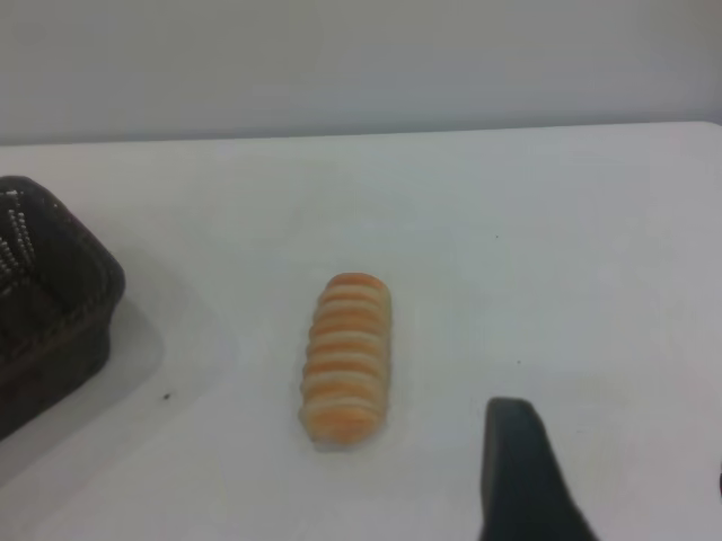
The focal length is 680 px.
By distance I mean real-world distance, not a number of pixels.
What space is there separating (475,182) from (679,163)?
19.4cm

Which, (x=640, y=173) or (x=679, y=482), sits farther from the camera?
(x=640, y=173)

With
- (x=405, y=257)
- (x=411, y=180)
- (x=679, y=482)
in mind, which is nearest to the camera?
(x=679, y=482)

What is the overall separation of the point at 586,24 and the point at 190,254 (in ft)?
1.44

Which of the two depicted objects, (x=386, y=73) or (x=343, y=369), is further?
(x=386, y=73)

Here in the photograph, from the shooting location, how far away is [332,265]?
61.5 cm

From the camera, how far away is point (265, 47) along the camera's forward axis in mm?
696

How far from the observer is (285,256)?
627mm

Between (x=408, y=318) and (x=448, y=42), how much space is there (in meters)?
0.30

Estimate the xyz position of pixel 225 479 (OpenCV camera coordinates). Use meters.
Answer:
(-0.091, 0.143, 0.484)

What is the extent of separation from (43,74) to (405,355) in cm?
49.4

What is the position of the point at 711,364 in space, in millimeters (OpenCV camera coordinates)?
(263, 65, 512)

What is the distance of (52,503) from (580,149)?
22.20 inches

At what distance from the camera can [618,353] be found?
526 mm

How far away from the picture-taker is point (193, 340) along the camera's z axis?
0.57 metres

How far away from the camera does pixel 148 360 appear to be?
561mm

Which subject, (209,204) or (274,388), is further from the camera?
(209,204)

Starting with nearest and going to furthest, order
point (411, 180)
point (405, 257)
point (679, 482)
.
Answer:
point (679, 482) → point (405, 257) → point (411, 180)

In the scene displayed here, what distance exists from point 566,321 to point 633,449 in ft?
0.38

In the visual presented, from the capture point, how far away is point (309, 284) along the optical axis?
0.60 m

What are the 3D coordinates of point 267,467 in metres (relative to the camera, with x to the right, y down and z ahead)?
(-0.061, 0.135, 0.487)

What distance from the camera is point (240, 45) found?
2.277ft

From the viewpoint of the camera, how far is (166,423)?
520mm
